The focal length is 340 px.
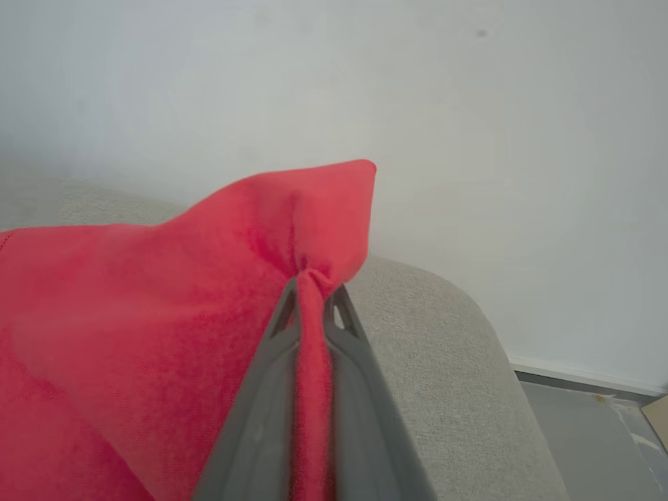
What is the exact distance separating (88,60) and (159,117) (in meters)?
0.081

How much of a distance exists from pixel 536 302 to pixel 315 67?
47.8 centimetres

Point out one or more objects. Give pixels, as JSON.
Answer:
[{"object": "red cloth", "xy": [160, 334]}]

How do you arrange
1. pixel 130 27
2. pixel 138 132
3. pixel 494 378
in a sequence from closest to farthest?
pixel 494 378
pixel 130 27
pixel 138 132

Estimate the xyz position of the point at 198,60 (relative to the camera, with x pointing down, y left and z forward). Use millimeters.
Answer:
(-190, 136, 352)

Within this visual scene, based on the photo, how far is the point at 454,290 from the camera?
352 millimetres

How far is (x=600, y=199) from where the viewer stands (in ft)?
1.459

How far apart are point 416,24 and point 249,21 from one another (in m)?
0.158

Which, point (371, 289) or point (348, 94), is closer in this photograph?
point (371, 289)

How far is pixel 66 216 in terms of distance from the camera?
0.802 ft

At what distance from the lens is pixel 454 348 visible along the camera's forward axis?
271 millimetres

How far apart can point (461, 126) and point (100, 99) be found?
0.396 m

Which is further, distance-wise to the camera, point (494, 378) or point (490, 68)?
point (490, 68)

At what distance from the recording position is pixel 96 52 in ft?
1.130

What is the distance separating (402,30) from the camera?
342 millimetres

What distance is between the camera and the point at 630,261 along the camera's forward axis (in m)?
0.501

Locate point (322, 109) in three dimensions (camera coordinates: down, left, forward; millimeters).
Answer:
(-152, 12, 382)

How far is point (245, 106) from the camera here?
0.379 meters
